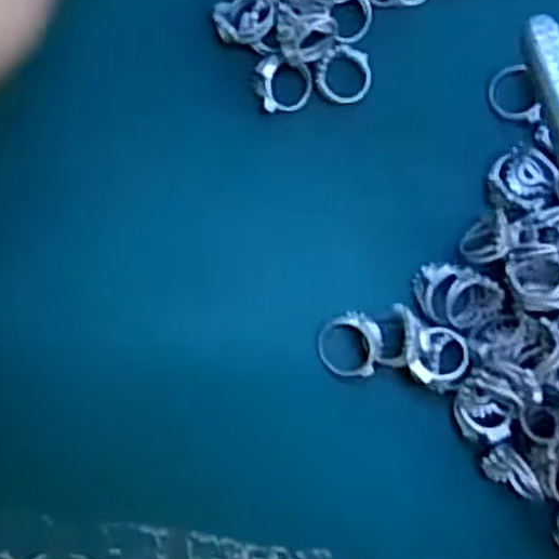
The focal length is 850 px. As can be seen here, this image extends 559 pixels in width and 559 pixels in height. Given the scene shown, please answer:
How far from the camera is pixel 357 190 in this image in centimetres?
33.4

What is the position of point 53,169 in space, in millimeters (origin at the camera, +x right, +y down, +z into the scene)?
(-87, -43, 321)

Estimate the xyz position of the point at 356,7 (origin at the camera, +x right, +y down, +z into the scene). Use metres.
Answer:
(0.030, -0.107, 0.326)

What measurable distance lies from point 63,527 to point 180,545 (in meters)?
0.04

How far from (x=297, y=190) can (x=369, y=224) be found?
0.03 metres

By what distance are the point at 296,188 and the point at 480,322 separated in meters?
0.09

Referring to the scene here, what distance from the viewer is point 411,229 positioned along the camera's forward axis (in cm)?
33.1

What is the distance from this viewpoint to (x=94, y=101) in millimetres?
326

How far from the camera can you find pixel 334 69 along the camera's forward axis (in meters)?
0.32

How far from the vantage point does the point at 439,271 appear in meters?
0.32

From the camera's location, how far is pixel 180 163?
1.095 ft

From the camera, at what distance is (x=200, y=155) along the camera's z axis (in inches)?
13.18

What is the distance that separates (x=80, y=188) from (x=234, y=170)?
0.198 ft

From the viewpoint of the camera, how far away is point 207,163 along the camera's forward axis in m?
0.34

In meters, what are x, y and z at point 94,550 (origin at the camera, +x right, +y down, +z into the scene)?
(-0.064, 0.094, 0.301)

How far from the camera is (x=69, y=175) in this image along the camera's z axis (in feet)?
1.06

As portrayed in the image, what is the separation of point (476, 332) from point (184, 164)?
0.426ft

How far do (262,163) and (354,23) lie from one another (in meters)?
0.07
